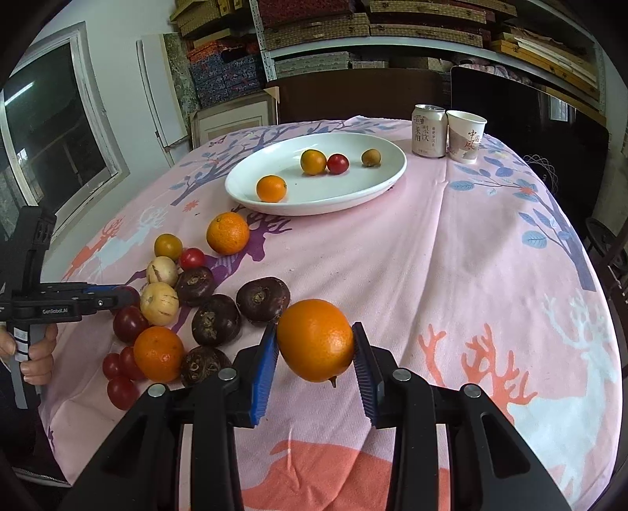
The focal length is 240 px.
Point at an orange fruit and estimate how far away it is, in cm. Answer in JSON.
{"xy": [227, 231], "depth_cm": 22.9}
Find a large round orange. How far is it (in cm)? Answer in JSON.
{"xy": [157, 348], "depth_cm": 14.5}
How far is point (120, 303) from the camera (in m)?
0.183
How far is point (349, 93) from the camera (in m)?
0.942
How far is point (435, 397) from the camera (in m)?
0.067
